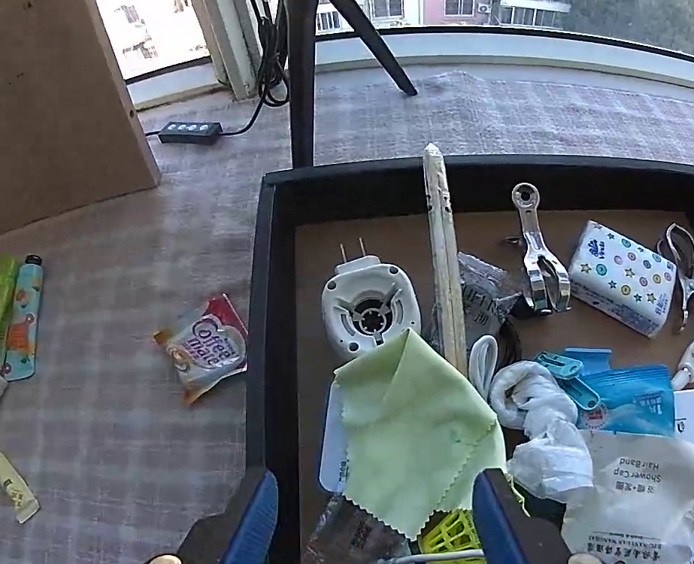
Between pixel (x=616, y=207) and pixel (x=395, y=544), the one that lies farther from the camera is pixel (x=616, y=207).
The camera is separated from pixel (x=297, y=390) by 27.4 cm.
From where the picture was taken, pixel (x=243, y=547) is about 7.7 cm away.
